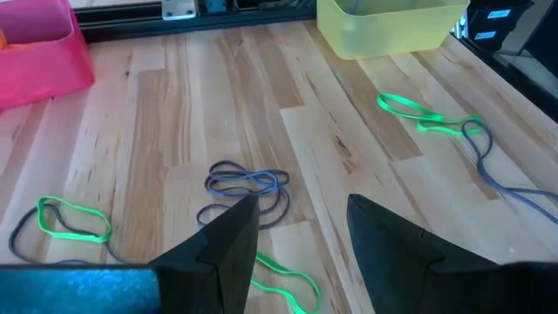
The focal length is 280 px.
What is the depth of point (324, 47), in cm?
41.9
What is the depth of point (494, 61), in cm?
40.6
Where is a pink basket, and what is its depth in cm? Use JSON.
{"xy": [45, 68], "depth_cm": 30.8}
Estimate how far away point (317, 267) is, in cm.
22.3
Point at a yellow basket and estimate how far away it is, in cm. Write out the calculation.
Pixel: (392, 26)
Opposite edges: (320, 29), (449, 29)
Span in the image = 449 − 320 = 129 px
Physical span ≈ 18.2 cm
Depth = focal length × physical span / span in the image = 280 × 18.2 / 129 = 39.5 cm
